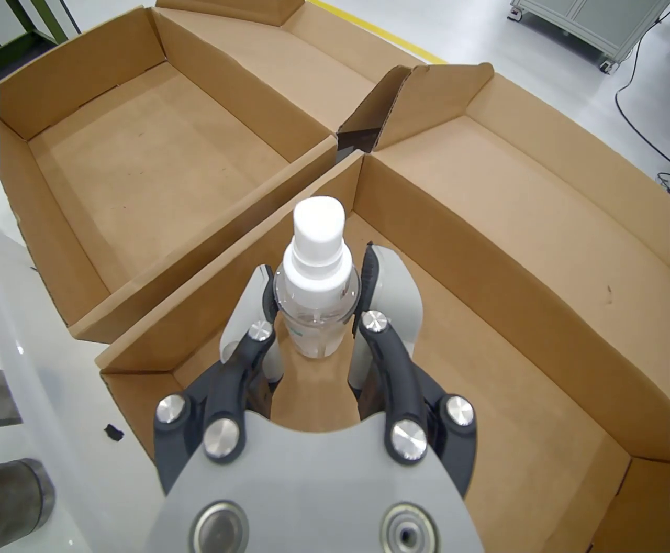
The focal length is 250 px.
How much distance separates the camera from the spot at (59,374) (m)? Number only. 0.182
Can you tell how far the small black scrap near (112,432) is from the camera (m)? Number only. 0.170
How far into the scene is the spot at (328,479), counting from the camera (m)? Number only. 0.050
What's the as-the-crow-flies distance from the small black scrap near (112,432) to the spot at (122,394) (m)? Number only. 0.084
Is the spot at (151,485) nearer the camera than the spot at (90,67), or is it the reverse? spot at (151,485)
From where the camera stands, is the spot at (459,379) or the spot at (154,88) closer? spot at (459,379)
